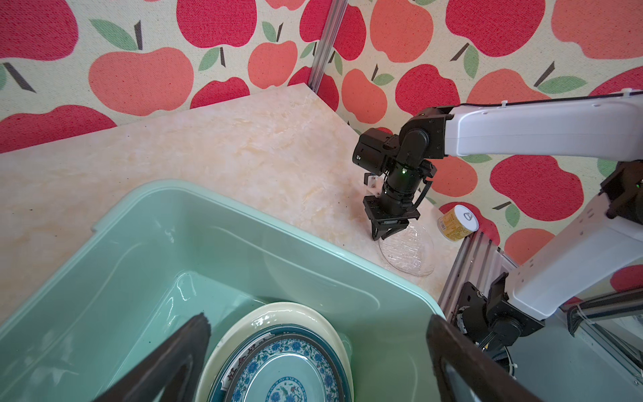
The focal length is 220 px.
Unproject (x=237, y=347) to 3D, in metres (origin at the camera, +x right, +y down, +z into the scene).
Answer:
(-0.102, 0.180, 0.288)

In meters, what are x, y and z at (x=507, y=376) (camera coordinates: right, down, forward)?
(0.053, 0.047, 0.063)

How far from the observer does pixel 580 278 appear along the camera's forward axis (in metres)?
0.299

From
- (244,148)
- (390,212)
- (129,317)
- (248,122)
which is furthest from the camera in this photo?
(248,122)

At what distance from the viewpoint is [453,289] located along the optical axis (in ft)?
1.734

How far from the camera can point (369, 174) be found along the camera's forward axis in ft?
1.327

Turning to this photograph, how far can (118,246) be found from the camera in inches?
8.10

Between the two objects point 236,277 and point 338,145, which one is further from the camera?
point 338,145

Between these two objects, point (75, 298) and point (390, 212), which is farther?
point (390, 212)

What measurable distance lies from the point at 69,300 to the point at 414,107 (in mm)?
760

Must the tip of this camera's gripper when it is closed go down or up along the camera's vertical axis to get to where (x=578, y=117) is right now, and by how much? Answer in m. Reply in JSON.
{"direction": "up", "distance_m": 0.125}

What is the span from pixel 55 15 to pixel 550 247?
0.778 metres

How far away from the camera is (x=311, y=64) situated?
31.22 inches

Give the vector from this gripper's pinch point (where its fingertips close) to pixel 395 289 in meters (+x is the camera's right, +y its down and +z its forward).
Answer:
(0.089, 0.048, 0.163)

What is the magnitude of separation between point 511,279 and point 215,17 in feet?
2.407

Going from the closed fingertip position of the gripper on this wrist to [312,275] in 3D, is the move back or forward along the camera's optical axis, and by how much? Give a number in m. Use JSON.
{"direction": "forward", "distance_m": 0.193}

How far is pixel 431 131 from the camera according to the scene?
0.306 m

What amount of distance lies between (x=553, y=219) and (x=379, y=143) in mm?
544

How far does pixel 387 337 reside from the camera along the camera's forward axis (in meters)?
0.310

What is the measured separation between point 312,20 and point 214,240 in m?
0.682

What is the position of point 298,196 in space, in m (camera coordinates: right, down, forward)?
(-0.043, -0.002, 0.519)

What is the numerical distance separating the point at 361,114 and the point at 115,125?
0.675 meters

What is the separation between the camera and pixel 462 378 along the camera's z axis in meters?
0.073

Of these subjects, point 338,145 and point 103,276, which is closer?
point 103,276

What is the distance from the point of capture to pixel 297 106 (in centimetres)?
71.2

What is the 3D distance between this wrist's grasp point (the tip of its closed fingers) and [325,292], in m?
0.227

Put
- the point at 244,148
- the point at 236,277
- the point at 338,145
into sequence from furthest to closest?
the point at 338,145 → the point at 244,148 → the point at 236,277
